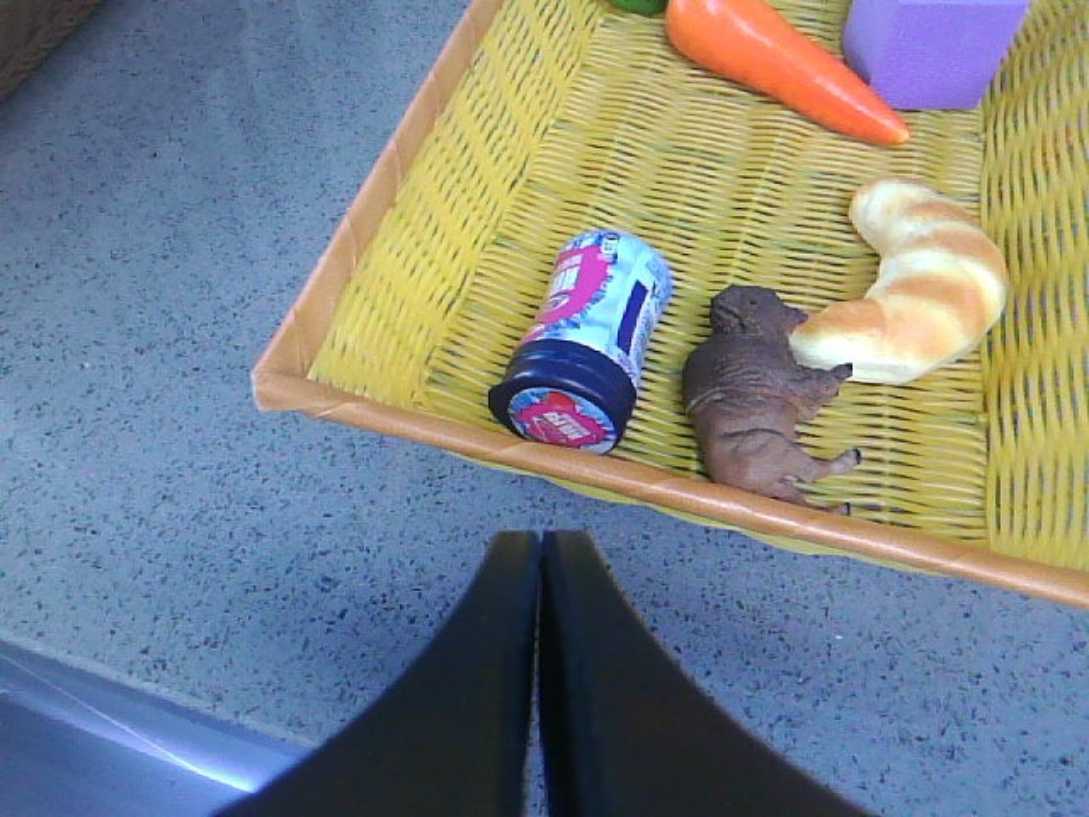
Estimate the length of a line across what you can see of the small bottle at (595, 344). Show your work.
True span ~ 4.1 cm
Opposite edges: (539, 316), (641, 367)
Apparent span = sqrt((641 - 539)**2 + (367 - 316)**2) = 114 px
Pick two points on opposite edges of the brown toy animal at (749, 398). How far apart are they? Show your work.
True span ~ 5.6 cm
Opposite edges: (686, 406), (838, 388)
Apparent span = sqrt((838 - 686)**2 + (406 - 388)**2) = 153 px
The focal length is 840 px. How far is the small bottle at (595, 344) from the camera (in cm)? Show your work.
Depth = focal length * true span / apparent span = 840 * 4.1 / 114 = 30.2 cm
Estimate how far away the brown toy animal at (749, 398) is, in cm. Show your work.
Depth = focal length * true span / apparent span = 840 * 5.6 / 153 = 30.7 cm
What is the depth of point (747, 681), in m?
0.283
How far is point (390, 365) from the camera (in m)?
0.305
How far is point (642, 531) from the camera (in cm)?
31.1
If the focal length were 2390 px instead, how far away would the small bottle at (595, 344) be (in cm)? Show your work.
Depth = focal length * true span / apparent span = 2390 * 4.1 / 114 = 86.0 cm
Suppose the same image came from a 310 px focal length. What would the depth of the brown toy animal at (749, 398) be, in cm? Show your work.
Depth = focal length * true span / apparent span = 310 * 5.6 / 153 = 11.3 cm
